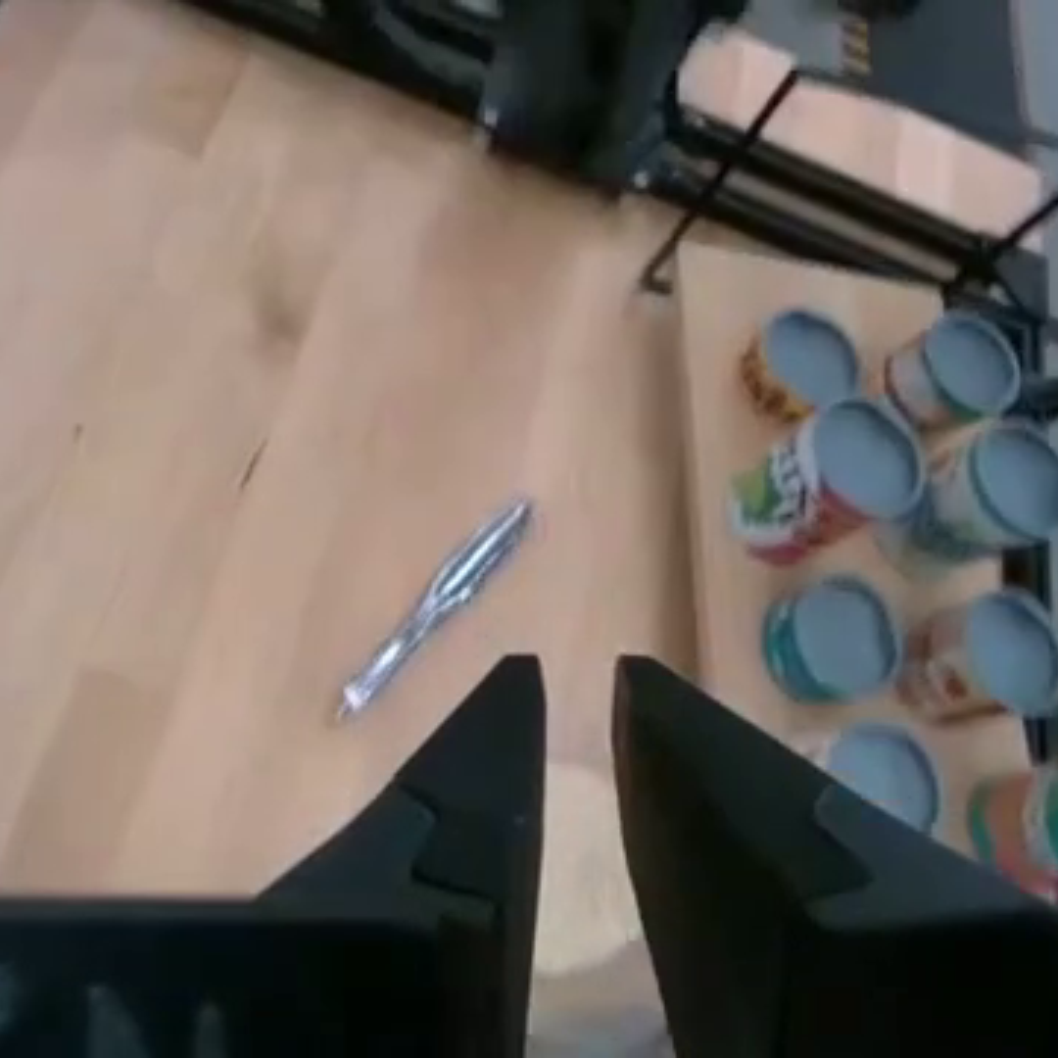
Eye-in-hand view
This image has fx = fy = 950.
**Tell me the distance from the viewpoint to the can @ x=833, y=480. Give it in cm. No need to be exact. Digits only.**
45

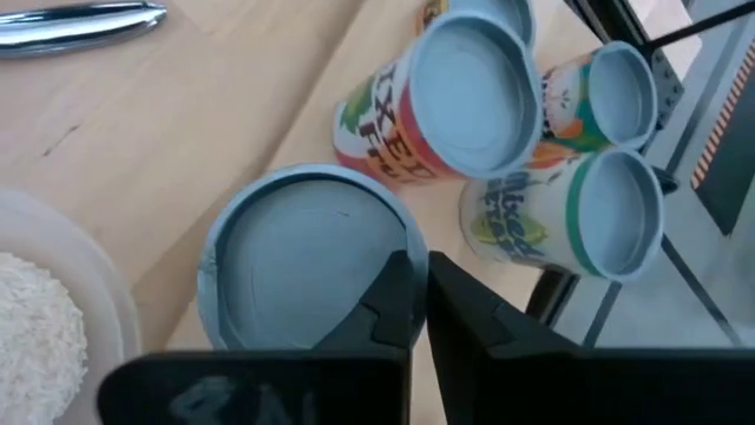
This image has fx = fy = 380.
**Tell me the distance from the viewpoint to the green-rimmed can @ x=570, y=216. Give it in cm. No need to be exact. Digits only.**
17

